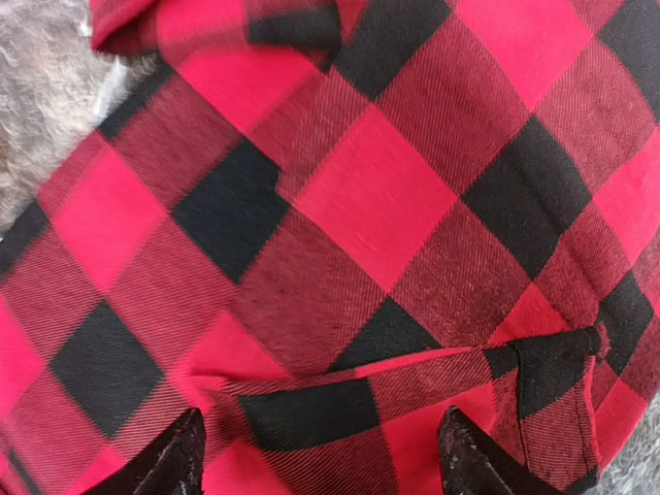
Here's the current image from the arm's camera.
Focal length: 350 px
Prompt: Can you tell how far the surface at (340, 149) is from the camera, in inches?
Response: 4

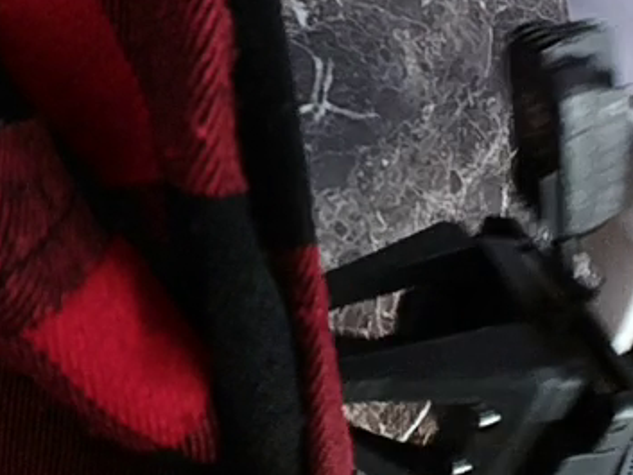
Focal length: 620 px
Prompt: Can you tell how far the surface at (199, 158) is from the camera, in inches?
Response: 3

